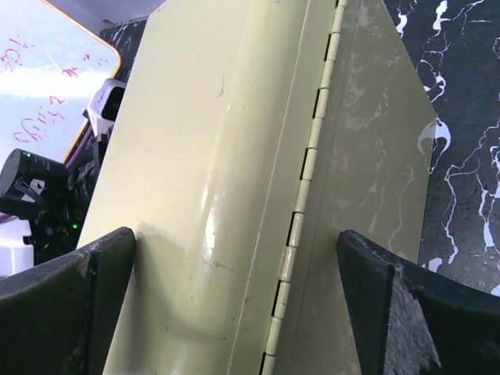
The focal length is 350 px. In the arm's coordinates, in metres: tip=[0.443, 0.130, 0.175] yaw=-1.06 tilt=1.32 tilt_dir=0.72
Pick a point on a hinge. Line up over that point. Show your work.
Hinge: at (334, 35)
Where the gripper would land: (235, 236)
Error right in the image ≈ 0.055 m
Error up in the image ≈ 0.077 m
Image right, in the arm's axes = (cos(yaw), sin(yaw)) = (cos(-1.06), sin(-1.06)) = (0.489, -0.872)
Image up, in the arm's axes = (-sin(yaw), cos(yaw)) = (0.872, 0.489)
Move = error right × image right + error up × image up = 0.055 × (0.489, -0.872) + 0.077 × (0.872, 0.489) = (0.094, -0.010) m
Goal = tip + move = (0.443, 0.130) + (0.094, -0.010) = (0.537, 0.120) m
Length of the move = √(0.094² + (-0.010)²) = 0.095 m
Lined up before moving (within 0.02 m)? 0.095 ≥ 0.02, so no
